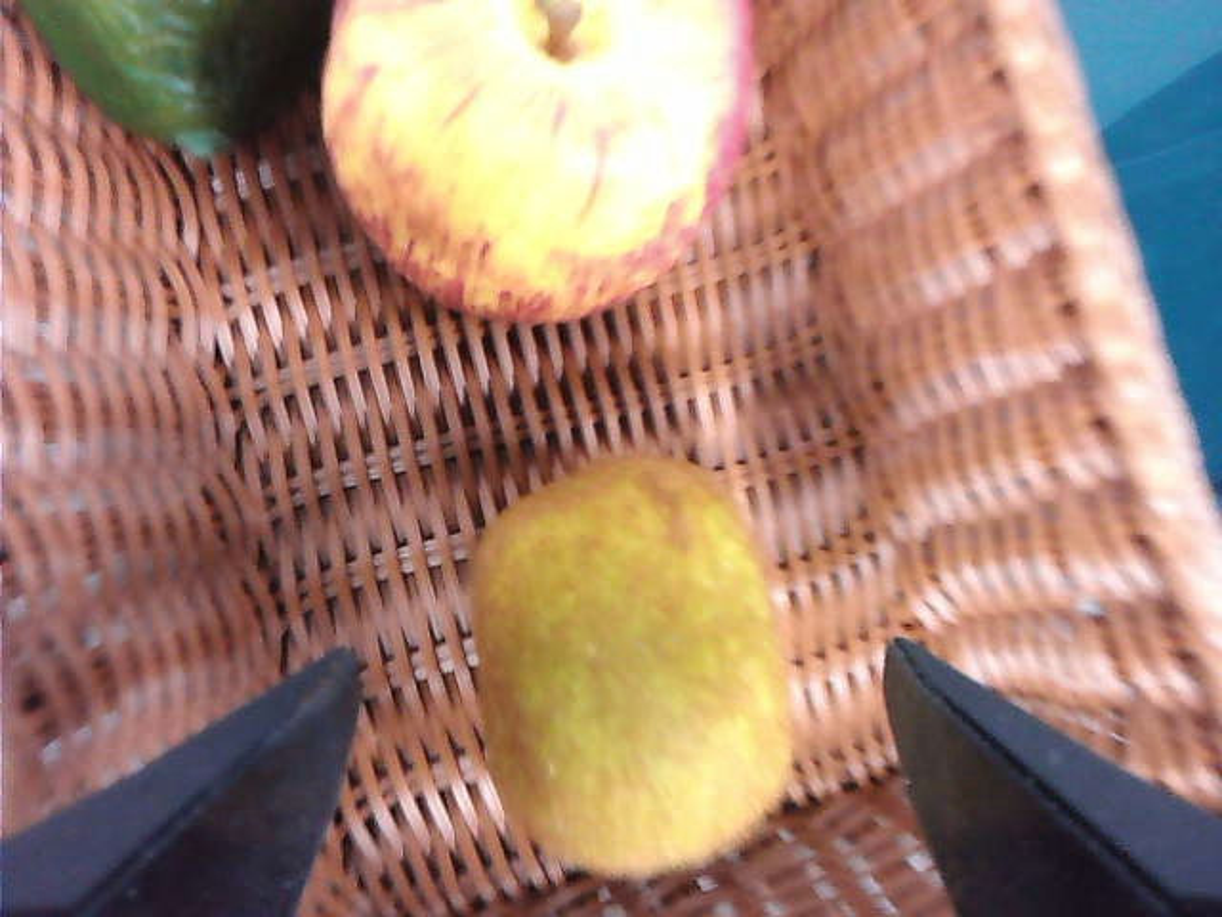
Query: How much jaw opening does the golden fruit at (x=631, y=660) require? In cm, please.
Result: 5.4cm
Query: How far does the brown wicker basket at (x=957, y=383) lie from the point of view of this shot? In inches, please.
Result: 6.7in
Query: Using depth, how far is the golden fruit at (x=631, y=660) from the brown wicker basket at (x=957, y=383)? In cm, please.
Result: 8.5cm
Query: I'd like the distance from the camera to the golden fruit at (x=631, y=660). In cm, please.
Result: 14.0cm
